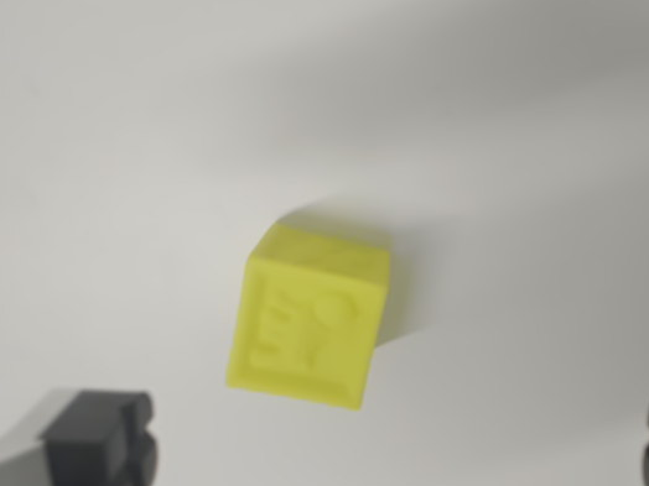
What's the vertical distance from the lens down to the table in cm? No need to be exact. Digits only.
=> 27
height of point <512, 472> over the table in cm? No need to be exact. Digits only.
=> 0
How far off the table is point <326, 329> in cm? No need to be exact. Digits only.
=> 5
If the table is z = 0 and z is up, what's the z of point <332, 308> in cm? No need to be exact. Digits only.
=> 5
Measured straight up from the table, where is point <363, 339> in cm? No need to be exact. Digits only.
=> 5
